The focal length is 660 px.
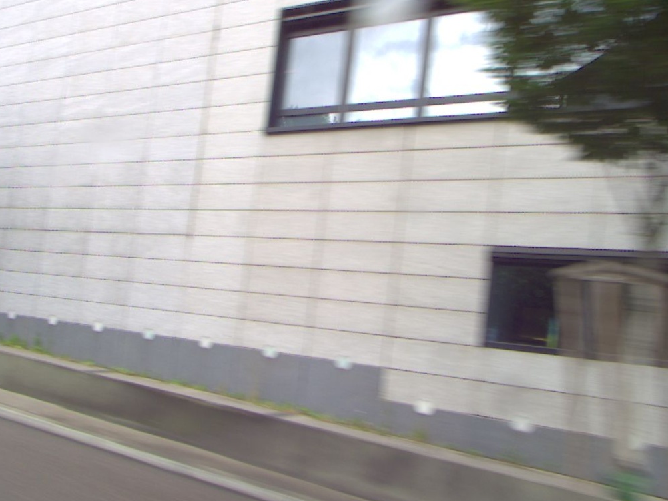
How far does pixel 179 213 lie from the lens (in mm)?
13302

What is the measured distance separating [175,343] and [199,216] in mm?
2463

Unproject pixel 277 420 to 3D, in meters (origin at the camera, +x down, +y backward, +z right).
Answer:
(2.58, -10.19, -0.89)

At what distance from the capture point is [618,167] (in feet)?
18.9

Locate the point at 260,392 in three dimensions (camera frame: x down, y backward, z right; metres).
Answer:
(2.47, -11.65, -1.33)

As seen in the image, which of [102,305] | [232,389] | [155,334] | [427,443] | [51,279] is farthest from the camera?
[51,279]

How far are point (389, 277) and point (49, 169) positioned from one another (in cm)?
925

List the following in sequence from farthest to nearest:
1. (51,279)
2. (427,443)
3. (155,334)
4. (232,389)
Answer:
1. (51,279)
2. (155,334)
3. (232,389)
4. (427,443)

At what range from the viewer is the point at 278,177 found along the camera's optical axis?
1227cm

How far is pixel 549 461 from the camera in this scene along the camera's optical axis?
922 cm

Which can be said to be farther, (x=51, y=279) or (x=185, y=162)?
(x=51, y=279)

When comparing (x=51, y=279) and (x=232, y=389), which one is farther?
(x=51, y=279)

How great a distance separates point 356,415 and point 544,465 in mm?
3033

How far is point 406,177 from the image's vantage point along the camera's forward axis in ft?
36.3

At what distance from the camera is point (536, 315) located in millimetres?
14846

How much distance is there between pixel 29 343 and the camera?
14.9m

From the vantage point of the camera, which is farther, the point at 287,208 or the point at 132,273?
the point at 132,273

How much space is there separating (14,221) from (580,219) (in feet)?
42.4

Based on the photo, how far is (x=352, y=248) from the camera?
1133 centimetres

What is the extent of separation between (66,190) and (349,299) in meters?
7.87

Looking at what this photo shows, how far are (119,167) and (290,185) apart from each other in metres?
4.55

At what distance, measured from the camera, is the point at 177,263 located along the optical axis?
13148mm

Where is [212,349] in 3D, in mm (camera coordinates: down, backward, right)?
(1808, -12348, -2323)
